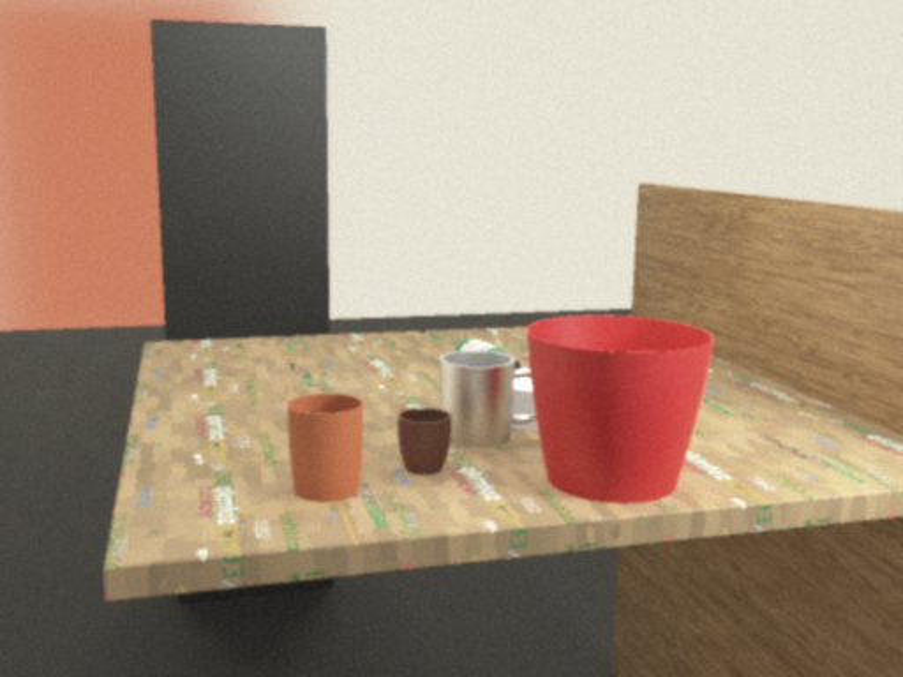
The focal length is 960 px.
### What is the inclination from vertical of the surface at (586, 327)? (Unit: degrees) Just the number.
4

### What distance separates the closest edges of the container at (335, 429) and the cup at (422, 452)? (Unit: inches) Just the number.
1.9

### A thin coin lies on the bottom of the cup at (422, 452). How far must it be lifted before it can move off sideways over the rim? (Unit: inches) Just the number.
2.1

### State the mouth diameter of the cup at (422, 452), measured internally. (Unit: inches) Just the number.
1.9

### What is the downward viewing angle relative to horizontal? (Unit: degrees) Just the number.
12

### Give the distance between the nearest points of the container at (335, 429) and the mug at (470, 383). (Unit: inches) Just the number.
5.8

